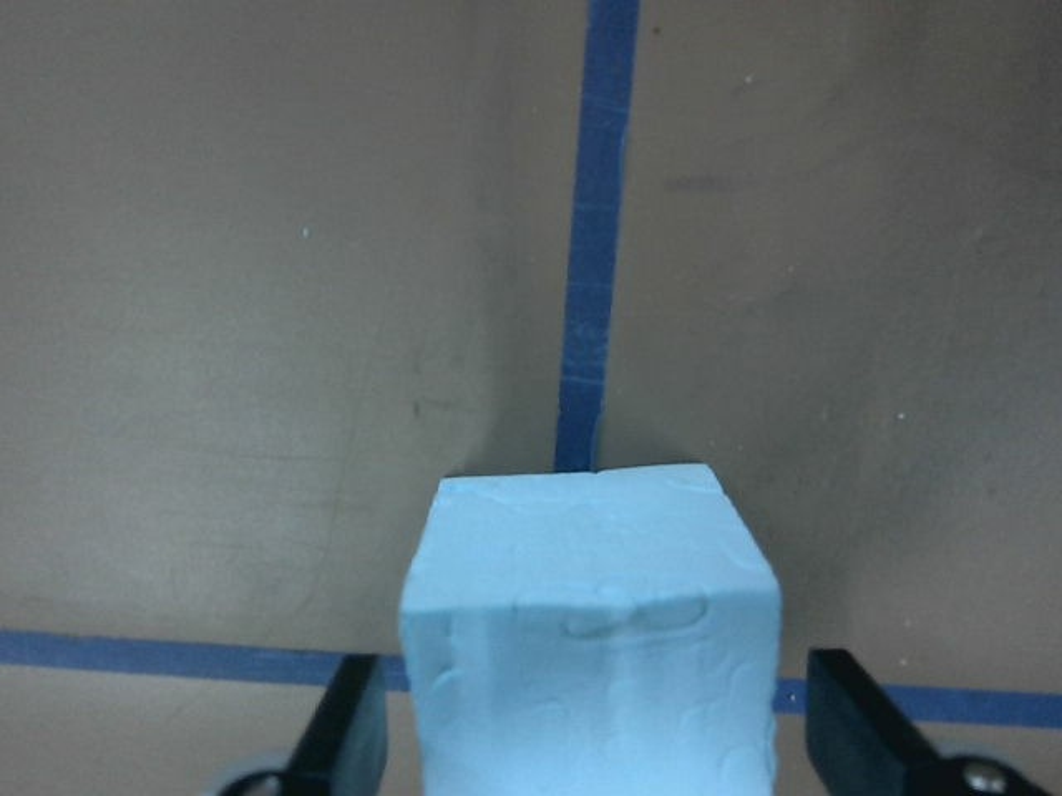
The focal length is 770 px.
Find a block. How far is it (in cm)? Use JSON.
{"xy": [591, 617], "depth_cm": 11.9}
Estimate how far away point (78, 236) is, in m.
0.163
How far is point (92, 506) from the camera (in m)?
0.179
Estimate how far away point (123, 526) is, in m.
0.180
